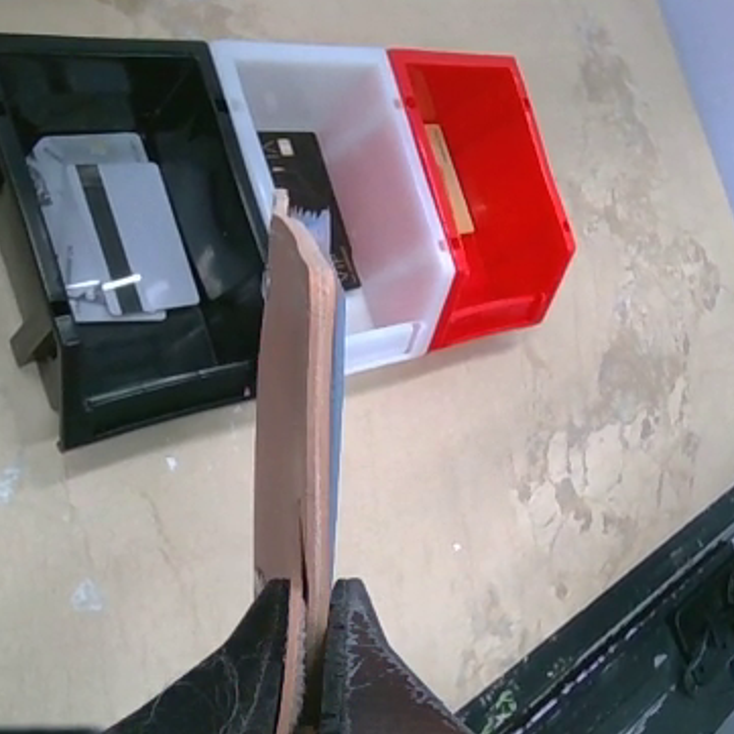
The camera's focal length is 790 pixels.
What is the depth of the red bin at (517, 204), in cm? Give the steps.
Physical span ≈ 18.6 cm
Edge pixels: (468, 53), (508, 331)
Apparent span = √((508 − 468)² + (331 − 53)²) = 281 px
Distance from the camera = focal length × physical span / apparent span = 790 × 18.6 / 281 = 52.3 cm
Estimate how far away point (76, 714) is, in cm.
39.2
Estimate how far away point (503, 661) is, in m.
0.561
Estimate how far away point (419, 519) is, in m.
0.536
